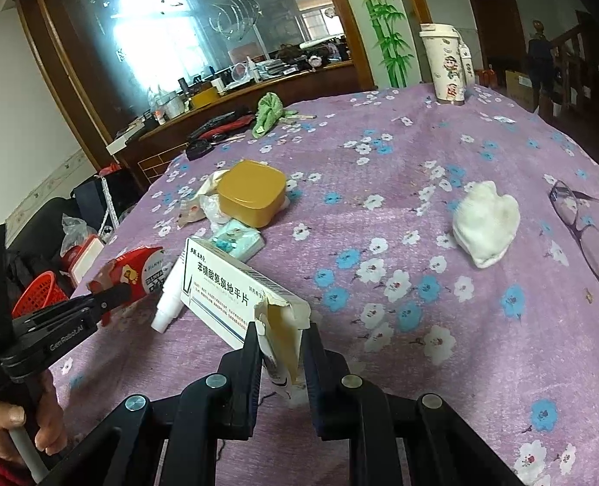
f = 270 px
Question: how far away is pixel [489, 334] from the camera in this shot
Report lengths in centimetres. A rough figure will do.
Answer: 13 cm.

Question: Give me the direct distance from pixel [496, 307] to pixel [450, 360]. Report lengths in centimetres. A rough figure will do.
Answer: 5 cm.

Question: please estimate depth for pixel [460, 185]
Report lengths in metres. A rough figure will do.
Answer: 0.25 m.

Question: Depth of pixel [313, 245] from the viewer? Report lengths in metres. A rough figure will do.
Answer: 0.25 m.

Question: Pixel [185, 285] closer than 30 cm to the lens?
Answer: Yes.

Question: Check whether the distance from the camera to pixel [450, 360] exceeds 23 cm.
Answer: No.

